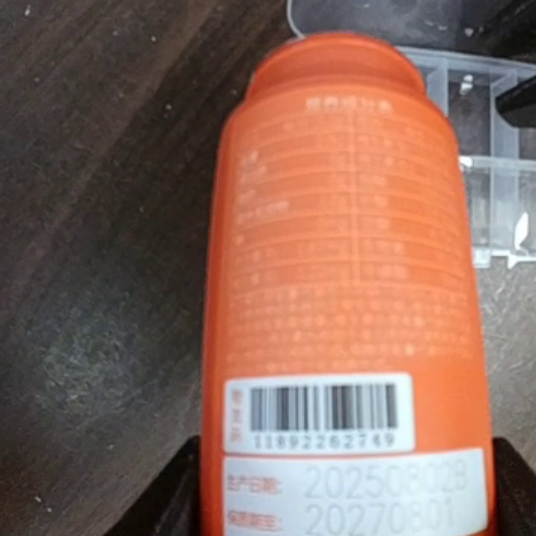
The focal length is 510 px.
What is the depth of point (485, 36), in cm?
16.3
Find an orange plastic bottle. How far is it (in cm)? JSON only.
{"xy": [347, 434], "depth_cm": 6.2}
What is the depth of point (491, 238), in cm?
17.4
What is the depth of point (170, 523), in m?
0.065
